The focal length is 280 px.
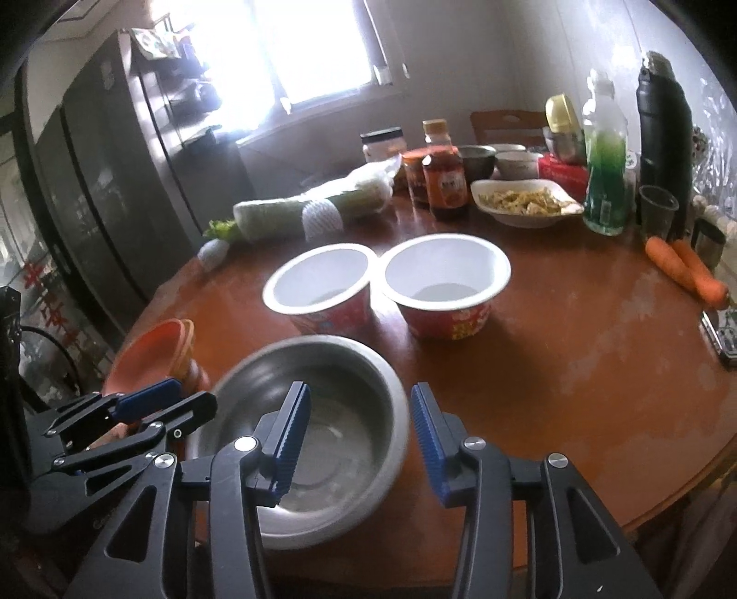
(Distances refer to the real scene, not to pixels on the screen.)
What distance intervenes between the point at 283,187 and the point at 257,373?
140.9 centimetres

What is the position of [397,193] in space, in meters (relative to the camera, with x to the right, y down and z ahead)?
(0.069, -0.250, 0.546)

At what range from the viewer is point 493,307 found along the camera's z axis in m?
0.241

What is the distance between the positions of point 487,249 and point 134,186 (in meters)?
1.148

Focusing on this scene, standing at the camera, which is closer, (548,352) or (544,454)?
(544,454)

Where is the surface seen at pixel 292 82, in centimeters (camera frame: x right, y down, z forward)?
(-37.4, -121.7, 108.5)

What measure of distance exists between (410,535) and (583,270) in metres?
0.299

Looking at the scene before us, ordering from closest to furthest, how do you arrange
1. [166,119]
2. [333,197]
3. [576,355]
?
1. [576,355]
2. [333,197]
3. [166,119]

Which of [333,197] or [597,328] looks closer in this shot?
[597,328]

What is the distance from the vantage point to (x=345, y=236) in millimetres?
436

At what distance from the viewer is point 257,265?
44.4cm

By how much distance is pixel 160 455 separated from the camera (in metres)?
0.065

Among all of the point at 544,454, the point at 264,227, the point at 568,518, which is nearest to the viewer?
the point at 568,518

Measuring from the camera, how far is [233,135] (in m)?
0.934

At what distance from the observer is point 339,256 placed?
28.7 centimetres

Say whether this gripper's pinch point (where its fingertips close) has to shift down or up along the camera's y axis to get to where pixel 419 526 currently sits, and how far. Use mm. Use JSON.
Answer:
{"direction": "down", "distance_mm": 82}

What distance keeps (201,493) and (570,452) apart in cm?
19.0

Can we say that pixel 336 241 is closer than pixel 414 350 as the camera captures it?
No

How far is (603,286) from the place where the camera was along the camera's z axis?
21.5cm

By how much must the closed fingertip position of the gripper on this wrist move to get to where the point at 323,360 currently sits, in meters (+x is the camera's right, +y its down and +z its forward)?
(-0.030, -0.005, 0.071)

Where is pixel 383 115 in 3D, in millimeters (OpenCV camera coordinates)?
(95, -958, 1123)

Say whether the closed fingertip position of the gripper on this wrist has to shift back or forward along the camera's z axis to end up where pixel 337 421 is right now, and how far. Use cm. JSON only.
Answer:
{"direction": "forward", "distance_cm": 5.9}

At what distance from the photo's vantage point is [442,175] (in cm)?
35.2

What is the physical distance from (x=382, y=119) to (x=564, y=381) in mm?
1390

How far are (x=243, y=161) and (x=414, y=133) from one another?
0.889 meters

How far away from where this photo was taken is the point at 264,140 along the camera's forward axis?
3.941 feet

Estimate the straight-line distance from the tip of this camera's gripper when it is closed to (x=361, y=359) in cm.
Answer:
5.1
